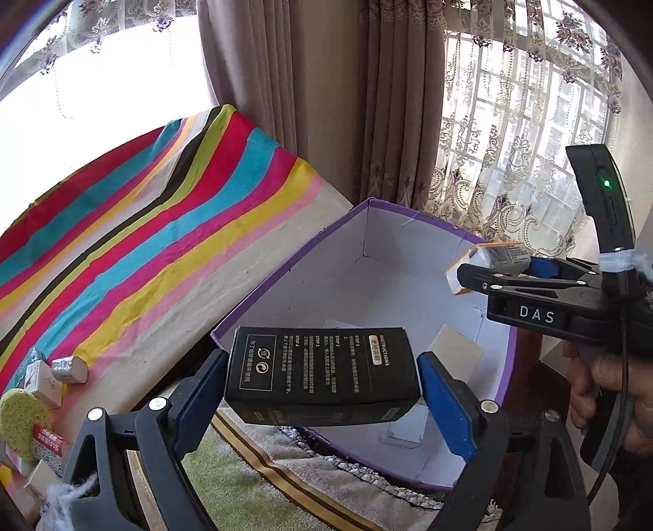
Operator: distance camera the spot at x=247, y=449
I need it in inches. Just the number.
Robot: 4.9
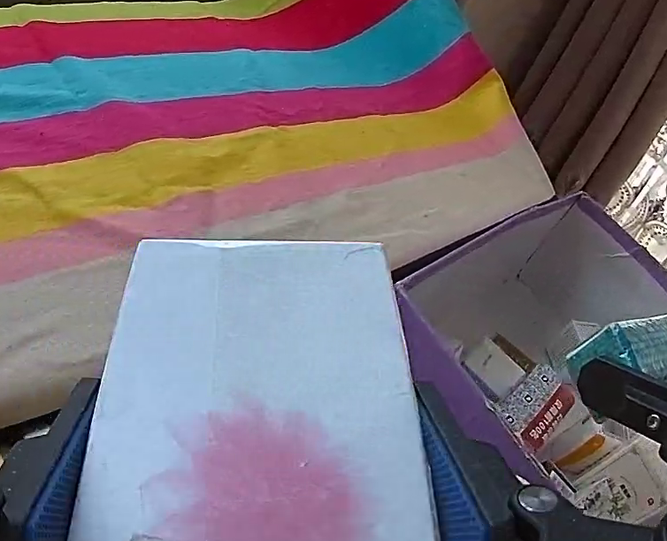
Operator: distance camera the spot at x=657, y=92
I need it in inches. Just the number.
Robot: 34.7
